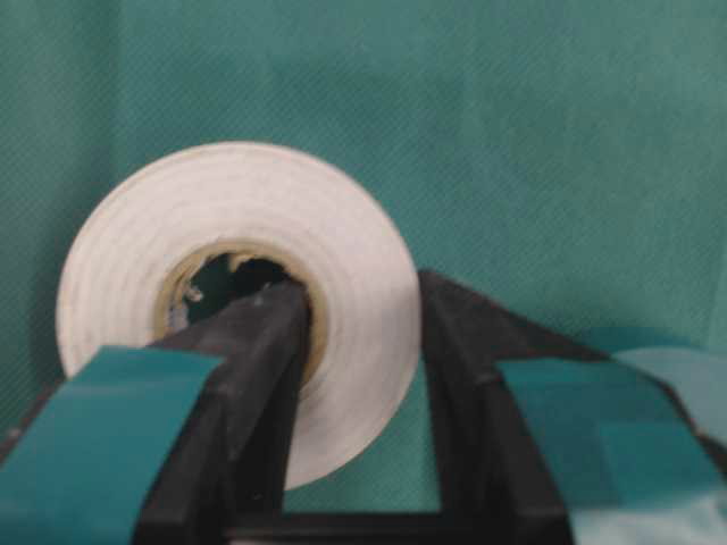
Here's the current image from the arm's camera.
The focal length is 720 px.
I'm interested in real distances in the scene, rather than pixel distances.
I want to know how far pixel column 442, row 66 is from pixel column 90, row 320.
Answer: They're about 9.2 cm apart.
I want to know how far pixel column 198, row 303 is from pixel column 32, row 45.
Answer: They're about 6.9 cm apart.
I want to know how far pixel column 35, row 66 is from pixel column 415, row 120.
Answer: They're about 8.4 cm apart.
Is pixel column 90, row 320 farther from the camera than pixel column 198, row 303, or is it the other way around?
Answer: Pixel column 198, row 303 is farther.
